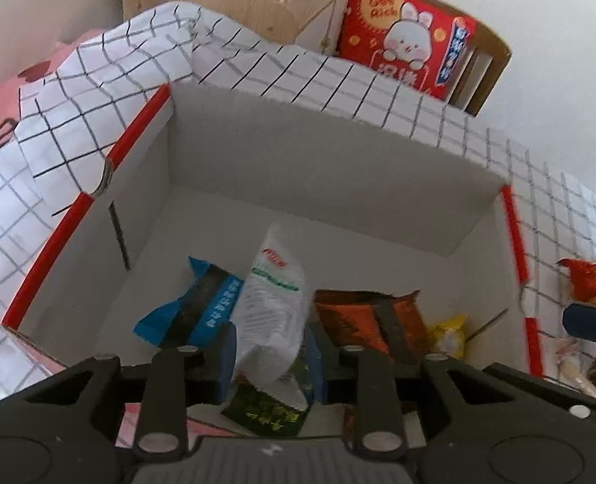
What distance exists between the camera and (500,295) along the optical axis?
237mm

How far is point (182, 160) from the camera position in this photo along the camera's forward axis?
12.10 inches

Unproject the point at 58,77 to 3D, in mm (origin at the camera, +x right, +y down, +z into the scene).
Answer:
(-283, -198, 359)

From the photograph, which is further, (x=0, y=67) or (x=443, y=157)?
(x=0, y=67)

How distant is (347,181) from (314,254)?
6.6 centimetres

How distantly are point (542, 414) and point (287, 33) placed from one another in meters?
0.590

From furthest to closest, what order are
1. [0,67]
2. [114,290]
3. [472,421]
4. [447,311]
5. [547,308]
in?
1. [0,67]
2. [547,308]
3. [447,311]
4. [114,290]
5. [472,421]

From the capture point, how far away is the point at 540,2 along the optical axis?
742 millimetres

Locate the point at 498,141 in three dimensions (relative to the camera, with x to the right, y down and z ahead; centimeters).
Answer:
(30.3, -15.0, 50.3)

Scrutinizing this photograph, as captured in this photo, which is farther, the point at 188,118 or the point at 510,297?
the point at 188,118

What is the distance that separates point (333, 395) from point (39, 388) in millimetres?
75

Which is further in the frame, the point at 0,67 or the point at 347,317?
the point at 0,67

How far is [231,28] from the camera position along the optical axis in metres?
0.514

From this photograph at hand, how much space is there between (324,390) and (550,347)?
335 millimetres

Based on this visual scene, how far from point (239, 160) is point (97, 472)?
0.276 metres

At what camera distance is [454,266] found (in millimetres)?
328

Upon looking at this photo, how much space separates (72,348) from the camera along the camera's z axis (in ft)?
0.652

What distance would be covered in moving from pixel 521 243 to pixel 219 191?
248 mm

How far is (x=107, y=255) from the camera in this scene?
8.98 inches

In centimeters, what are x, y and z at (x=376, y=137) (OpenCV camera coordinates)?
(5.9, -7.7, 27.0)

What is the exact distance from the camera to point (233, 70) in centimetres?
45.7

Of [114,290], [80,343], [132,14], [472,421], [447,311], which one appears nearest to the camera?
[472,421]

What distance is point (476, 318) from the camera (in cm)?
26.2
